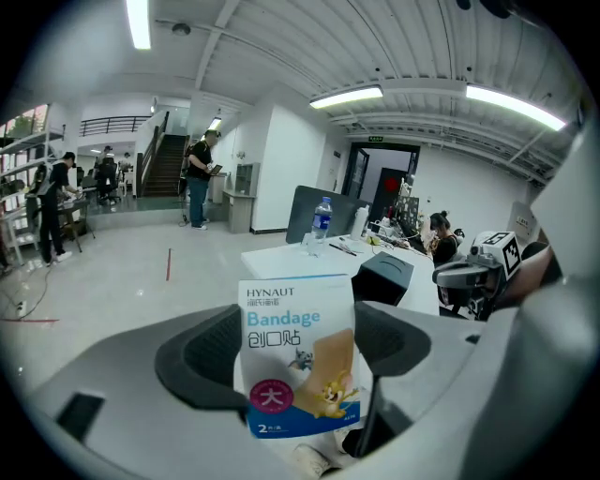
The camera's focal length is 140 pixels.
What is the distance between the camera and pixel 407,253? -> ~847 millimeters
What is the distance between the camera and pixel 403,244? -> ~971 millimeters
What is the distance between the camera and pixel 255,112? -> ~2258 millimeters
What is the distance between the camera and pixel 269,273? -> ~392 millimeters
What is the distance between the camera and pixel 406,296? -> ~385 millimeters
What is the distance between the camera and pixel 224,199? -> ~2671 millimeters
